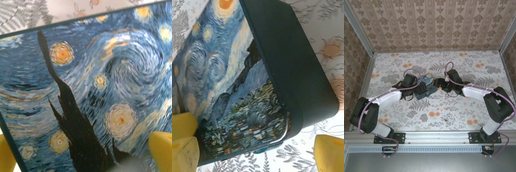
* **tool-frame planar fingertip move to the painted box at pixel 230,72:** Left: 0.019 m, then up: 0.018 m
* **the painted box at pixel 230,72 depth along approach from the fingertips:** 0.053 m
